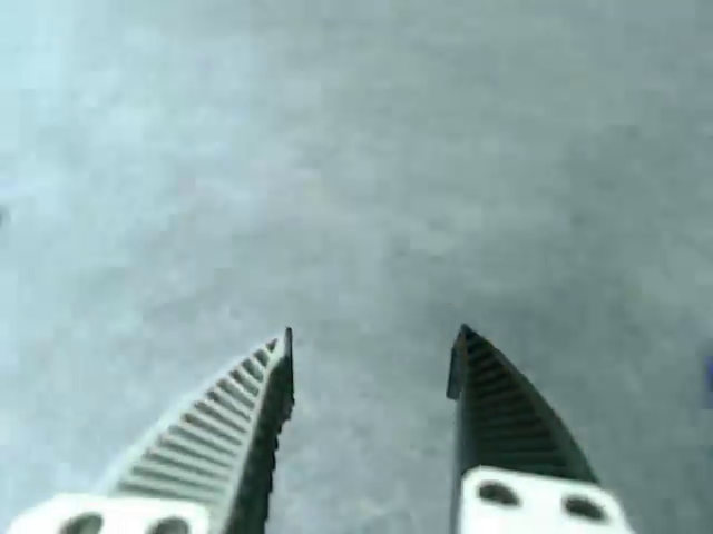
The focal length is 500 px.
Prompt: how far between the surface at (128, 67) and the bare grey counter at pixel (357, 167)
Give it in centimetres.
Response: 11.8 cm.

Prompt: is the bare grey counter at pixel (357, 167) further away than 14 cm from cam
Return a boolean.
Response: True

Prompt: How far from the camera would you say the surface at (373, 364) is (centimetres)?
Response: 21.4 cm.

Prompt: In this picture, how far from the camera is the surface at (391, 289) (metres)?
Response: 0.219 m.

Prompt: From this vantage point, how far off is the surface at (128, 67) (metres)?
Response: 0.237 m.

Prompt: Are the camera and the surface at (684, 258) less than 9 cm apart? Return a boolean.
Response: False

